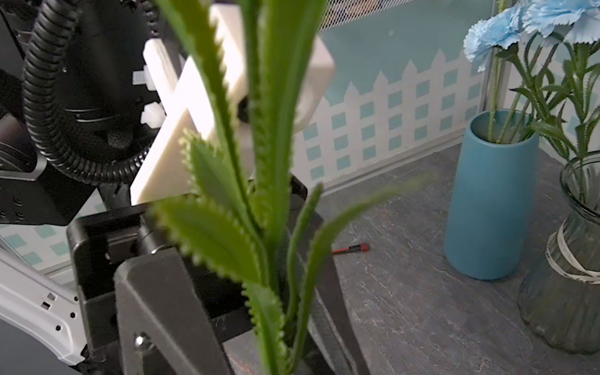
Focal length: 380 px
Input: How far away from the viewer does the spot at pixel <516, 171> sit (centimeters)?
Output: The depth is 45 centimeters.
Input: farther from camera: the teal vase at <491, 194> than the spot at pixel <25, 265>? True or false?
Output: True.
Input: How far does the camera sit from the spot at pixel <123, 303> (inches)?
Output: The depth is 5 inches.
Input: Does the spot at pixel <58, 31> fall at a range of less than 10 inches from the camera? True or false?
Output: True.
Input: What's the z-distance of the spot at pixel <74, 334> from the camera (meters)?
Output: Close to 0.38 meters.
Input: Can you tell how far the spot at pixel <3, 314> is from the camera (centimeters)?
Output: 35 centimeters, roughly.
